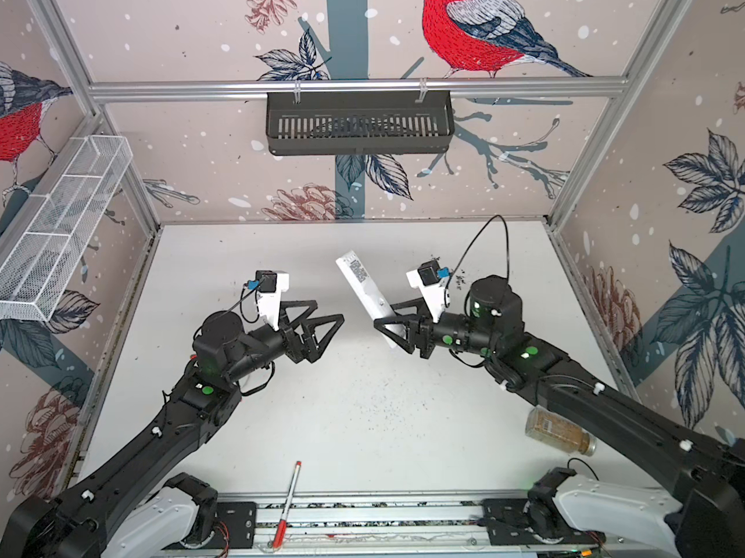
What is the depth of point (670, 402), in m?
0.844
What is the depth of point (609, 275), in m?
1.031
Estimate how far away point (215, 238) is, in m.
1.230
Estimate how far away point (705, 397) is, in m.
0.758
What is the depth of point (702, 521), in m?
0.406
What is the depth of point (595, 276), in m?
1.093
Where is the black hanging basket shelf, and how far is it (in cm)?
(298, 123), 97.7 cm
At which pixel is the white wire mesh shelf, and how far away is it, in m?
(75, 191), 0.883 m
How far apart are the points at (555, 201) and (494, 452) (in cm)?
75.9
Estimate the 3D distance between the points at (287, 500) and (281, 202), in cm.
78.0
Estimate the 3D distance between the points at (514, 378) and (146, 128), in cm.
99.2
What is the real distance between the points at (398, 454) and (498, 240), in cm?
66.7
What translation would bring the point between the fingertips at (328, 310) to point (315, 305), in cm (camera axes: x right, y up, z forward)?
-2.4, 0.3, 4.4
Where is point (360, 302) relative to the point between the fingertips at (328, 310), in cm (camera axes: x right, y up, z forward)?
5.5, 1.5, -0.6
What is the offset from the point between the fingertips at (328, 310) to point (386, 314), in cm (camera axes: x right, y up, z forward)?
10.2, -0.7, 0.0
